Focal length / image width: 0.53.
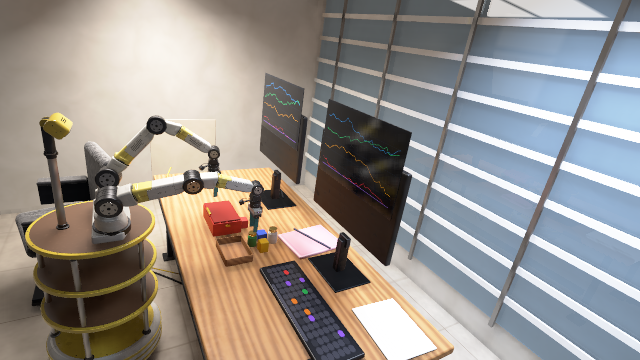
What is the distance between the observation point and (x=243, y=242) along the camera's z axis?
2.105 meters

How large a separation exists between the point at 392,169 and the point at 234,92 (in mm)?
2945

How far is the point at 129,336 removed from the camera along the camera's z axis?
2046 millimetres

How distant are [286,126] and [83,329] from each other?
5.342ft

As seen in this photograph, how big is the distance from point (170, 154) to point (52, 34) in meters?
1.465

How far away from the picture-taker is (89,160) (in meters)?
2.468

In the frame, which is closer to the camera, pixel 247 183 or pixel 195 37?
pixel 247 183

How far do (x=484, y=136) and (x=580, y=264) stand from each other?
97.0 centimetres

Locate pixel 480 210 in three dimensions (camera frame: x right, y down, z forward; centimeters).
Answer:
(116.4, 22.1, 250.9)

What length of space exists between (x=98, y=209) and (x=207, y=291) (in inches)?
25.44

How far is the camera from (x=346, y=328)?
1.619m

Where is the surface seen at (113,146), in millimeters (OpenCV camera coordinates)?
(-2137, -347, 3582)

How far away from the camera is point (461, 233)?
266.7cm

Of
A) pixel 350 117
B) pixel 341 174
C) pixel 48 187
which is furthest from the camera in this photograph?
pixel 48 187

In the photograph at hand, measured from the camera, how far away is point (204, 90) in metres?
3.804

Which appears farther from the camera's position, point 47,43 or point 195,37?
point 195,37

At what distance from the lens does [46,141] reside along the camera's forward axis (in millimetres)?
1593

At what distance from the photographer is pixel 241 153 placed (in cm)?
431.4

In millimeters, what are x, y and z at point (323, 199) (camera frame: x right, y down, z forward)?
(21, 116, 2059)

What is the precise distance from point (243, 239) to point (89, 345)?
3.149 ft

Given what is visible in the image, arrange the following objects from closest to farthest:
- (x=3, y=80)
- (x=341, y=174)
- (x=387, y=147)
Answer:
(x=387, y=147) < (x=341, y=174) < (x=3, y=80)

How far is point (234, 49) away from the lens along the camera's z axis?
3790 mm

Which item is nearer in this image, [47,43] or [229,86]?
[47,43]
